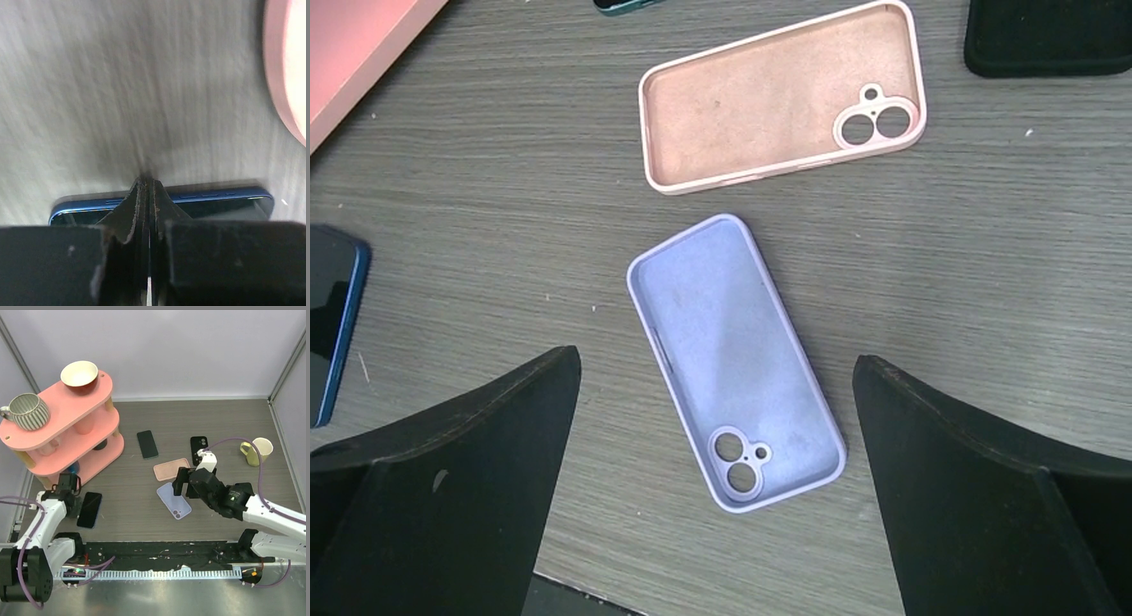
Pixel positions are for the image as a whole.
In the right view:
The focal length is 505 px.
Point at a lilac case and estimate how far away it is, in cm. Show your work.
Location: (734, 360)
Edge pixels: (676, 235), (790, 495)
Span in pixels = sqrt((790 - 676)^2 + (495 - 235)^2) = 284 px
Actual span: about 15.4 cm
Depth = focal length * actual span / span in pixels = 505 * 15.4 / 284 = 27.4 cm
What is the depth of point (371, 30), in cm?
33.5
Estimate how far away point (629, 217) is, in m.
0.302
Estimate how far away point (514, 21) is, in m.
0.333
